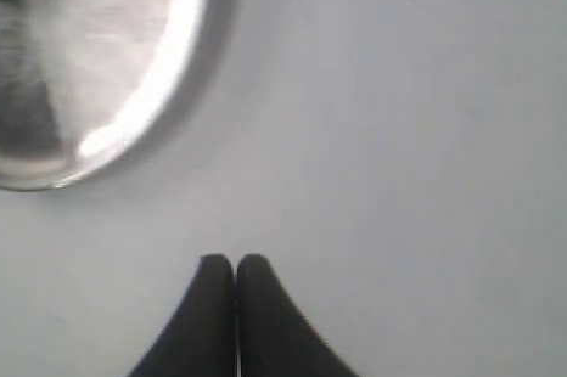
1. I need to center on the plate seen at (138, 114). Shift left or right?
Left.
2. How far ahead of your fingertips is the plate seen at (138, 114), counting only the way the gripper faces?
20.2 centimeters.
